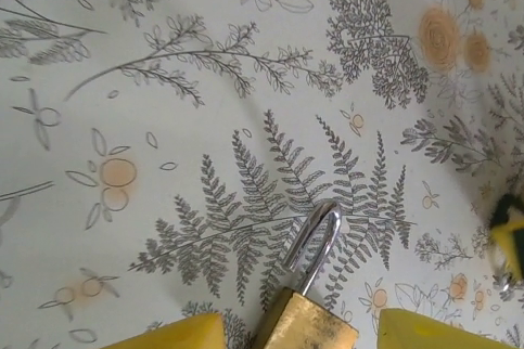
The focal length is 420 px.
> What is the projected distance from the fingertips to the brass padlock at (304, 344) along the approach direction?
0.068 m
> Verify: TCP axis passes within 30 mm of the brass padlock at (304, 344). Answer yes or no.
no
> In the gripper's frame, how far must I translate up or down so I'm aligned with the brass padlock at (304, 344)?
0.078 m down
